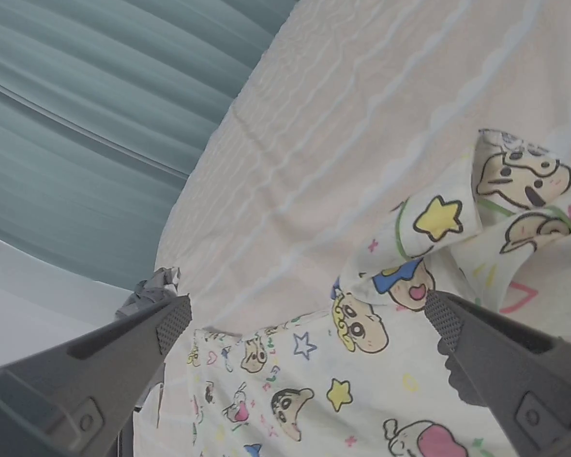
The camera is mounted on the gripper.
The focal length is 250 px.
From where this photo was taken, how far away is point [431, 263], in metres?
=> 0.124 m
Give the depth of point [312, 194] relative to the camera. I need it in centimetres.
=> 26.0 cm
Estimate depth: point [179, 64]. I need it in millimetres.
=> 1021 mm
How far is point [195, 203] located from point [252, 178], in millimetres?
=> 478 mm
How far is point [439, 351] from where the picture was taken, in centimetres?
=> 11.1 cm
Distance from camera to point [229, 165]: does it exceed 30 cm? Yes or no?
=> Yes
